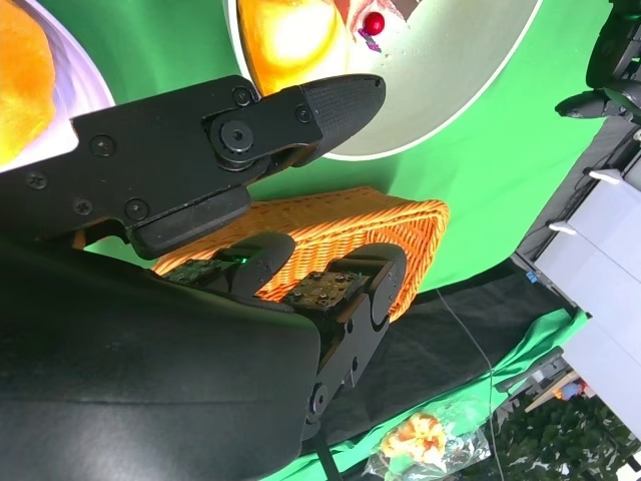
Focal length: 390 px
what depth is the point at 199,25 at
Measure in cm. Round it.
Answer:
About 24 cm
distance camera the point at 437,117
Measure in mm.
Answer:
About 277 mm
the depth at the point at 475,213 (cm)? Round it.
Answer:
About 56 cm
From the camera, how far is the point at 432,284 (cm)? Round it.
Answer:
About 65 cm
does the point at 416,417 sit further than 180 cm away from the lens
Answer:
No
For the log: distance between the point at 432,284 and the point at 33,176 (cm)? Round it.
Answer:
About 64 cm
